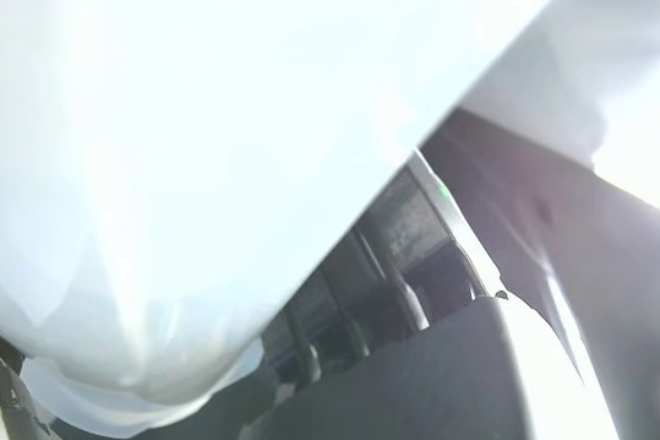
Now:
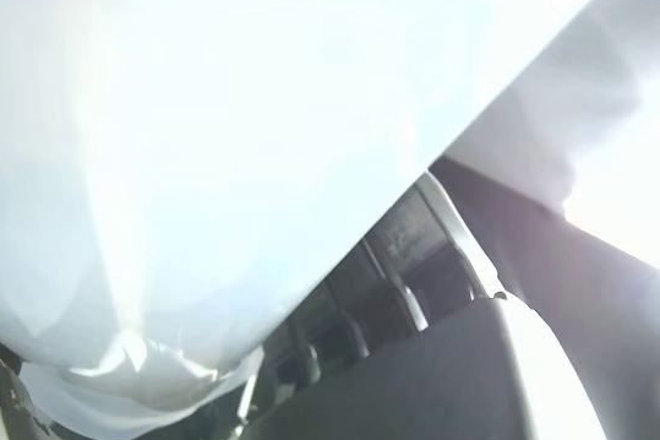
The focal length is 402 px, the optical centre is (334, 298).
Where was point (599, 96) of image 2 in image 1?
[634, 35]
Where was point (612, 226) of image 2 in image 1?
[643, 176]
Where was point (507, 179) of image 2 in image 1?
[532, 131]
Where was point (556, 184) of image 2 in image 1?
[585, 134]
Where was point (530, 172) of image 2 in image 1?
[557, 122]
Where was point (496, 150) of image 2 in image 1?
[521, 100]
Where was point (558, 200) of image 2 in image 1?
[588, 152]
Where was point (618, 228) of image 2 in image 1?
[649, 179]
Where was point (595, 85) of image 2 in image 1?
[630, 23]
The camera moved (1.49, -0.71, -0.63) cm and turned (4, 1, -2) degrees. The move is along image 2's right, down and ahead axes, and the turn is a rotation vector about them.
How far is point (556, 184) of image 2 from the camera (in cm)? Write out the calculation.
Match in image 1: (585, 134)
Lens distortion: small
With the camera's turn undone = (585, 134) rotated by (-4, -1, 2) degrees = (574, 176)
Disparity in x = 574 - 556 = 18 px
Pixels from centre = 574 - 334 = 240 px
Depth = (focal length × move right - pixels from centre × move ahead) / disparity = (402 × 1.49 - 240 × (-0.63)) / 18 = (598.98 - (-151.2)) / 18 = 750.18 / 18 = 41.7 cm
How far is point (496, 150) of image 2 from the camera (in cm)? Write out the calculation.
Match in image 1: (521, 100)
Lens distortion: small
With the camera's turn undone = (521, 100) rotated by (-4, -1, 2) degrees = (513, 141)
Disparity in x = 513 - 496 = 17 px
Pixels from centre = 513 - 334 = 179 px
Depth = (focal length × move right - pixels from centre × move ahead) / disparity = (402 × 1.49 - 179 × (-0.63)) / 17 = (598.98 - (-112.77)) / 17 = 711.75 / 17 = 41.9 cm
